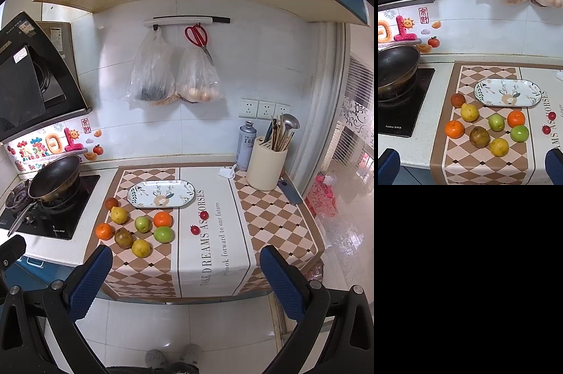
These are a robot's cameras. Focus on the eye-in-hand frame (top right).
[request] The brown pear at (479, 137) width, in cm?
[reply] My estimate is 7 cm.
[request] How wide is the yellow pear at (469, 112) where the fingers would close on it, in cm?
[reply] Maybe 6 cm.
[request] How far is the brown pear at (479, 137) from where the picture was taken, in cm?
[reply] Maybe 52 cm.
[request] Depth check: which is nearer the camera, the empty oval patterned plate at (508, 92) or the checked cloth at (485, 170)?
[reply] I'd say the checked cloth.
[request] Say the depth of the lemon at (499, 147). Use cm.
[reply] It's about 51 cm away.
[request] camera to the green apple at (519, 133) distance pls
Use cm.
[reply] Around 54 cm.
